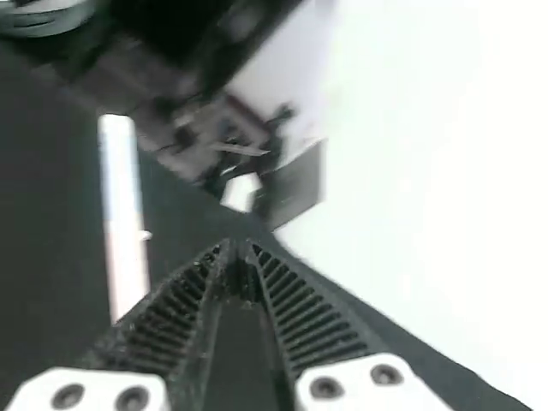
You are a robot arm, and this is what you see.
**Question:** Taking depth into account, what's the distance between point (177, 228) and point (52, 393) in inches? Answer in JSON.
**Answer:** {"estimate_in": 6.0}

**Question:** distance point (150, 274) and point (28, 154)
[inches] Answer in JSON.
**Answer:** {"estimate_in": 3.2}

**Question:** Is the separation between point (150, 274) and the camera under 5 inches? Answer in JSON.
**Answer:** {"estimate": false}

**Question:** Calculate the distance from point (136, 295) to point (316, 381). [inches] Answer in JSON.
**Answer:** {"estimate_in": 5.2}

